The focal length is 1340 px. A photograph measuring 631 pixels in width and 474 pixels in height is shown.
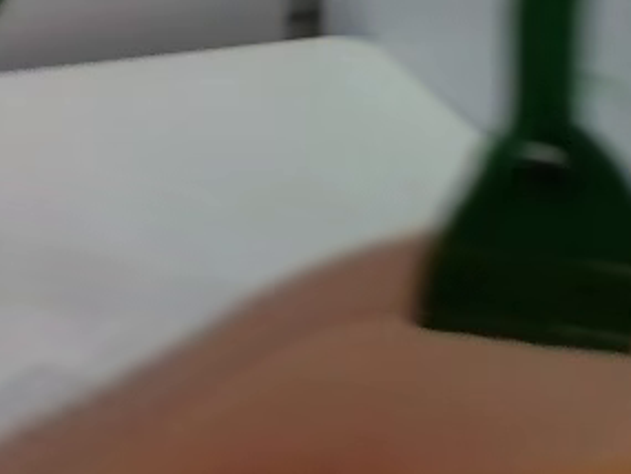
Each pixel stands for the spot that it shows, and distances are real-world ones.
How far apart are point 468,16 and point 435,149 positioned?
0.073 m

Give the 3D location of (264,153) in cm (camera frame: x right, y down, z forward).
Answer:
(-2.6, -4.1, 66.9)

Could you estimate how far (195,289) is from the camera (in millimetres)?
566

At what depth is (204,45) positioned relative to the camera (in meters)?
0.824

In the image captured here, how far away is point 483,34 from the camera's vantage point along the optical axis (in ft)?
2.227

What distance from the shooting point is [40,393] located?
502mm

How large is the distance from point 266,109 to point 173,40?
0.130 m

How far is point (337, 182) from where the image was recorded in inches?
25.58

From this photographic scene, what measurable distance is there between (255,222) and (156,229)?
0.149 feet

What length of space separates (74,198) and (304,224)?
0.107 meters

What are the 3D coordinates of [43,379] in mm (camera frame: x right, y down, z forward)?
(-101, 53, 509)

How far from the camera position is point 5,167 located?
64.8 centimetres

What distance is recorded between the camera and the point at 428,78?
73.8 cm

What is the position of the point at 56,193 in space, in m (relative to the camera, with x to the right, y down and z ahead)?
(-0.120, -0.020, 0.628)

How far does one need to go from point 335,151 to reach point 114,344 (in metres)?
0.190

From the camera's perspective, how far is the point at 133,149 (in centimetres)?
66.9

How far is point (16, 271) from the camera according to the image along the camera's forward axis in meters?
0.571

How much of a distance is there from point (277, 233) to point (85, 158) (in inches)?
4.52
